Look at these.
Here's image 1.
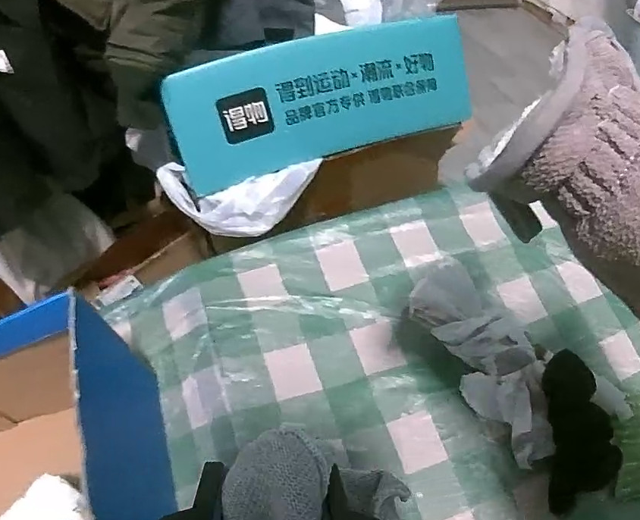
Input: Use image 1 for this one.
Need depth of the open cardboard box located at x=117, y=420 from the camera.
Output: Around 20.9 centimeters
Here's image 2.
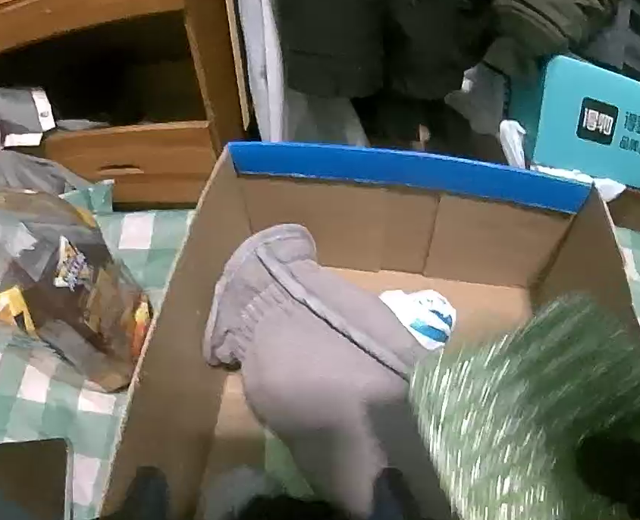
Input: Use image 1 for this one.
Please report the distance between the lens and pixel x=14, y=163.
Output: Around 44.9 centimeters
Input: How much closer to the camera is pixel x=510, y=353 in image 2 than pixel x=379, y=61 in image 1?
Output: 36.1 centimeters
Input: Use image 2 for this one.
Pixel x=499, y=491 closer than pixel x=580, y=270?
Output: Yes
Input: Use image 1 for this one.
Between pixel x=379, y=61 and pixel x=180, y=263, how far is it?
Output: Around 41.7 centimeters
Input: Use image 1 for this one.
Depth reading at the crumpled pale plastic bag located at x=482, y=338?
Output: Around 27.3 centimeters
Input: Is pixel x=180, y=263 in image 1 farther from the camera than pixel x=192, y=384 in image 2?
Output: Yes
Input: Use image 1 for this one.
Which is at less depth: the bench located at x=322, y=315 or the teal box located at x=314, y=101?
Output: The bench
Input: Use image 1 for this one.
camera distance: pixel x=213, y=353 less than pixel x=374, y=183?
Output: Yes
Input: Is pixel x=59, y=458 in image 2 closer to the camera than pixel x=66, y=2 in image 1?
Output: Yes
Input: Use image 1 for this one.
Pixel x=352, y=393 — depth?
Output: Around 28.9 centimeters
